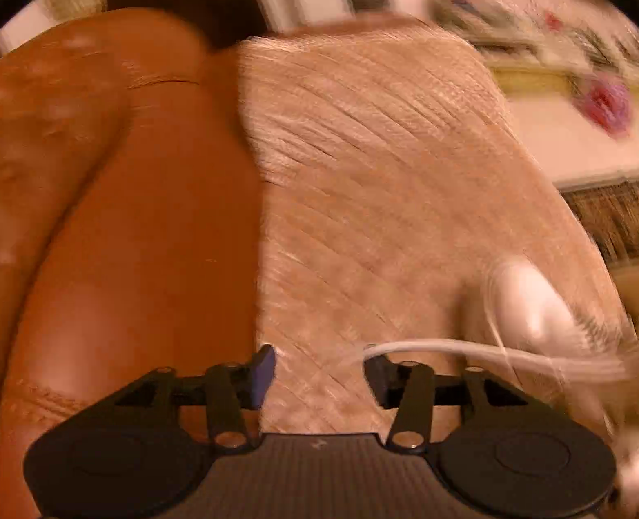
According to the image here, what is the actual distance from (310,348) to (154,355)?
6.58 inches

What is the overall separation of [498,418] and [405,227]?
1.145 feet

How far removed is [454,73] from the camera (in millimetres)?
486

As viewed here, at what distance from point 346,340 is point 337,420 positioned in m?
0.088

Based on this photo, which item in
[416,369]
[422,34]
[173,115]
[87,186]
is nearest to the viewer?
[416,369]

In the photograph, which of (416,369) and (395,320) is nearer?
(416,369)

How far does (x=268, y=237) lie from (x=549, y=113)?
5.487 feet

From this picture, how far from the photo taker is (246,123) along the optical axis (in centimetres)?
53.0

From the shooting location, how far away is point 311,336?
33.4 cm

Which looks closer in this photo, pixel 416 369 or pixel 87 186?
pixel 416 369

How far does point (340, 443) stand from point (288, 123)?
1.834 ft

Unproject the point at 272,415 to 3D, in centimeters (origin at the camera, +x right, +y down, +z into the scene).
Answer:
(-5.0, 16.3, 28.7)

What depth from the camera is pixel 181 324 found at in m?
0.288

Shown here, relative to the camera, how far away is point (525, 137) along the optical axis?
1.056 m

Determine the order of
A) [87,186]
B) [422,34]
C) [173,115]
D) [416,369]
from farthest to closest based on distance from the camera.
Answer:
[422,34] > [173,115] > [87,186] > [416,369]

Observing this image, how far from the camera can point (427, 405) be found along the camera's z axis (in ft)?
0.229

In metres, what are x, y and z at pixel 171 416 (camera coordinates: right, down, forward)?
(-0.036, 0.038, 0.060)

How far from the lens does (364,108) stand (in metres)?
0.514

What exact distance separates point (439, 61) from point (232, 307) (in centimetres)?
59.2

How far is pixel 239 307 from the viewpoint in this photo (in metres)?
0.361

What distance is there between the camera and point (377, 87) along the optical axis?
50.2 centimetres

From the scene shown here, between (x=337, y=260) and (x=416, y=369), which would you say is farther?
(x=337, y=260)

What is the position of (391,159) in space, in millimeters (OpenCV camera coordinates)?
(122, -171, 486)
